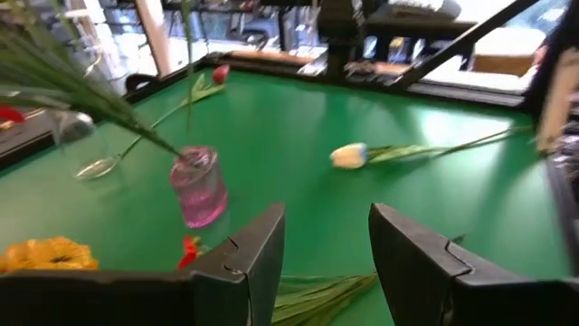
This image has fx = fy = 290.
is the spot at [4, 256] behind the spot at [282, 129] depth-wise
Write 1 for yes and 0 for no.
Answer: 0
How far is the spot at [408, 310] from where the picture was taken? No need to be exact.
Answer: 7 cm
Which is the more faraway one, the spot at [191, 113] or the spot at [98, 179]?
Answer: the spot at [191, 113]
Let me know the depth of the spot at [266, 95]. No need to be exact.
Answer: 62 cm
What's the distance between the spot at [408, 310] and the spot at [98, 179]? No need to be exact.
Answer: 47 cm
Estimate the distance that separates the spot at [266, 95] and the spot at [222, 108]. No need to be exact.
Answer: 10 cm
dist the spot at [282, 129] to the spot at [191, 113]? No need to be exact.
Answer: 20 cm
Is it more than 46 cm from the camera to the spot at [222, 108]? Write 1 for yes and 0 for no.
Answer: 1
